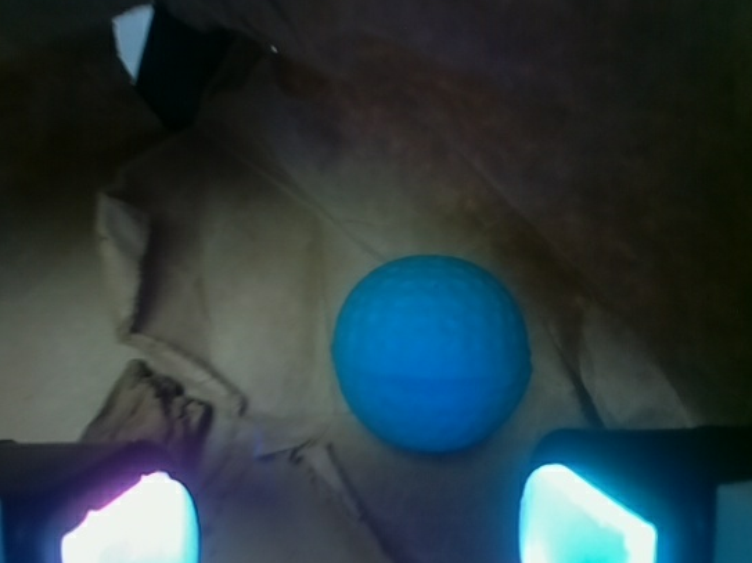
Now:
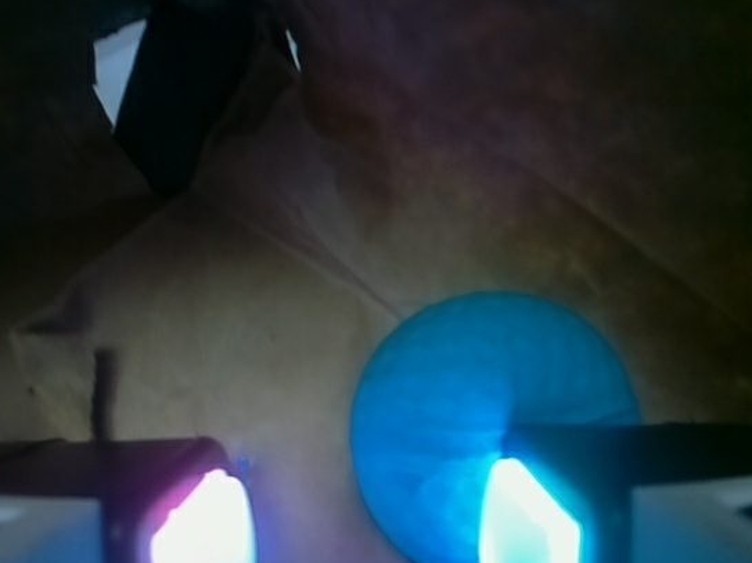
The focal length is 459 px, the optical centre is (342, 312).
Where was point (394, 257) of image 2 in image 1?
[341, 186]
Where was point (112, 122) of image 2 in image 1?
[133, 76]
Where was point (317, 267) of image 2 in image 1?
[286, 191]
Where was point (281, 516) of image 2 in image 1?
[254, 357]
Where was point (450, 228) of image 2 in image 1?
[383, 166]
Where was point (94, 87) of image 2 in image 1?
[118, 50]
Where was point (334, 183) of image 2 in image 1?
[298, 128]
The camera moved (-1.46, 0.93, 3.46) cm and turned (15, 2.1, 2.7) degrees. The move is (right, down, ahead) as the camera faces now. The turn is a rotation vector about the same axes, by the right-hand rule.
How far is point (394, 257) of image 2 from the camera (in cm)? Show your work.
In image 1: (341, 186)
Lens distortion: small
Without the rotation = (341, 186) rotated by (-15, -2.1, -2.7) degrees = (321, 310)
Parallax in x = 321 - 394 = -73 px
Pixels from centre = 321 - 342 = -21 px
Depth = (focal length × move right - pixels from centre × move ahead) / parallax = (459 × (-1.46) - (-21) × 3.46) / (-73) = (-670.14 - (-72.66)) / (-73) = -597.48 / (-73) = 8.2 cm
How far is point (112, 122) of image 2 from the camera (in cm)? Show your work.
In image 1: (133, 76)
Lens distortion: too large to triangulate
Depth by eye ≈ 8.1 cm
